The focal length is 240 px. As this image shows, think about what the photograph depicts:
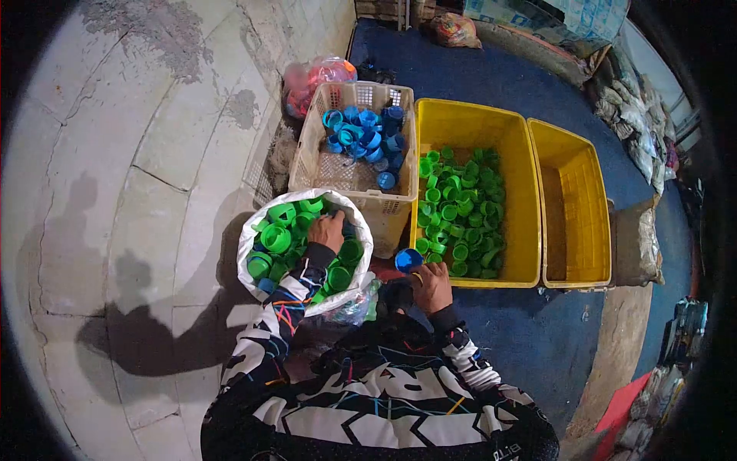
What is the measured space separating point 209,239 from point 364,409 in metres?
0.59

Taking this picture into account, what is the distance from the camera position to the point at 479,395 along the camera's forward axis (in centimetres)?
30.0

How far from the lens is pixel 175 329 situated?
16.42 inches

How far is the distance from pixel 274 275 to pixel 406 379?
37.6 cm

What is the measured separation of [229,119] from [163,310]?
560 mm

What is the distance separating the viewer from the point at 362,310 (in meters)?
0.93

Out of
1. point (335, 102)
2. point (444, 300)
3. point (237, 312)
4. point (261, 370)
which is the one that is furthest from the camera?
point (335, 102)

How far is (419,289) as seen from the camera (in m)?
0.46

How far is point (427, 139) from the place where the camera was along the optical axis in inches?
38.10

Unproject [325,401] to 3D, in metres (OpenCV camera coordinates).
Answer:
(-0.041, 0.199, 0.222)

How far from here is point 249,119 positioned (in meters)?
0.66

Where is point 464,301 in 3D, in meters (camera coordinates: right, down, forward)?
(0.622, 0.416, 1.278)

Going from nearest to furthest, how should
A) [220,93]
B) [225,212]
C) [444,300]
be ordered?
[444,300], [220,93], [225,212]

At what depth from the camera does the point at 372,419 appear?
193 millimetres

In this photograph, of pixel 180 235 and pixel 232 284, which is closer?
pixel 180 235

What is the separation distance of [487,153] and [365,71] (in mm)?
1066

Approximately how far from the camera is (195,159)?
46.5 cm

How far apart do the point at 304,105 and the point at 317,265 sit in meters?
0.69

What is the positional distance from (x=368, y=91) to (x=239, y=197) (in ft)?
1.99

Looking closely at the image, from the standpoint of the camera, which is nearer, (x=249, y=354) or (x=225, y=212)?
(x=249, y=354)

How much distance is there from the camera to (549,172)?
3.151 feet

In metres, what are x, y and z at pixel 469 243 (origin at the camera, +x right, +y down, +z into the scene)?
(0.417, 0.046, 0.841)

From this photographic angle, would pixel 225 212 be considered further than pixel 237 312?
No
